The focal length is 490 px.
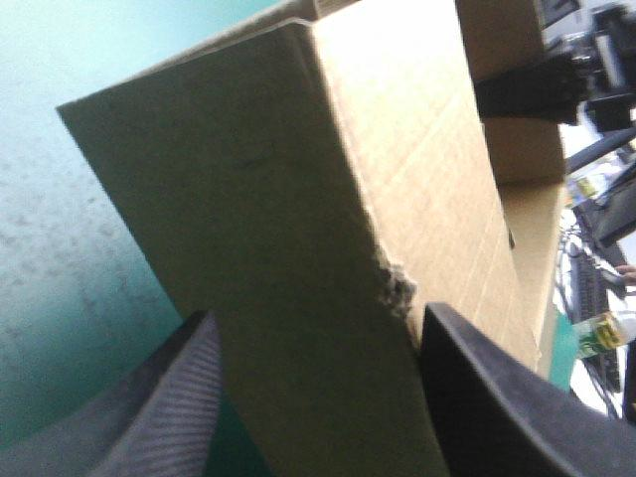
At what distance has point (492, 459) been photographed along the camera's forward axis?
7.8 centimetres

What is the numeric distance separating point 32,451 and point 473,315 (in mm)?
135

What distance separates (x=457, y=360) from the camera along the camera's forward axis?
93 mm

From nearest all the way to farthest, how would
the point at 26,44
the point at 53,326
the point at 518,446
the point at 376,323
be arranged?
the point at 518,446, the point at 376,323, the point at 53,326, the point at 26,44

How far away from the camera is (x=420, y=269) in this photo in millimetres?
129

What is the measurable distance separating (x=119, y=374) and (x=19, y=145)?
0.165m

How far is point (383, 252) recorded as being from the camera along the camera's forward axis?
11.2 cm

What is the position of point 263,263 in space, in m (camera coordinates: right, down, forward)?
(-0.013, 0.013, 0.128)

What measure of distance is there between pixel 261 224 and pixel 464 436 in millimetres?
64

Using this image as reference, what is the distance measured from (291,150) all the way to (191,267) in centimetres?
5.4

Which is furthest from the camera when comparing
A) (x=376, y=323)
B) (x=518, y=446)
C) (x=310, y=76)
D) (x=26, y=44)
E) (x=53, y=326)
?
(x=26, y=44)

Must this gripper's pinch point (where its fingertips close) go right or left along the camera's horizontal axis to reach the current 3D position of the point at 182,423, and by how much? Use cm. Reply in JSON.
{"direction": "left", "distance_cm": 2.6}

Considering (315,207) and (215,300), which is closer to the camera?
(315,207)

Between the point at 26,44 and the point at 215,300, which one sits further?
the point at 26,44

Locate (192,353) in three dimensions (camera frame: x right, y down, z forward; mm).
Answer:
(-24, 27, 96)

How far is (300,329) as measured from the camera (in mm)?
135

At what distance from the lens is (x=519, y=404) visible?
7.5 centimetres

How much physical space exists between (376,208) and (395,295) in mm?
22

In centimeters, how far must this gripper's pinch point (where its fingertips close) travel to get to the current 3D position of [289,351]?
2.5

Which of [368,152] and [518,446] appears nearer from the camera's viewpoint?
[518,446]

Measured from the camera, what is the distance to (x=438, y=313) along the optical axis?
0.109m

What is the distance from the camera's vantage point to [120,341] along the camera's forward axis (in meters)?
0.303

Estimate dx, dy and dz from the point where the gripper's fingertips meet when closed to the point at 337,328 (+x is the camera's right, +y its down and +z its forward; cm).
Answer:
(0.5, -0.1, 0.9)

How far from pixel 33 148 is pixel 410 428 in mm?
311

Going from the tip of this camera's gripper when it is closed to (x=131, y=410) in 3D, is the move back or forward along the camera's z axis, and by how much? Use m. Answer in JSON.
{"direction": "back", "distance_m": 0.045}

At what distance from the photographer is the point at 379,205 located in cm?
11.2

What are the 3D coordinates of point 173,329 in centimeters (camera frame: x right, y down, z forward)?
(-9.4, 7.7, 33.1)
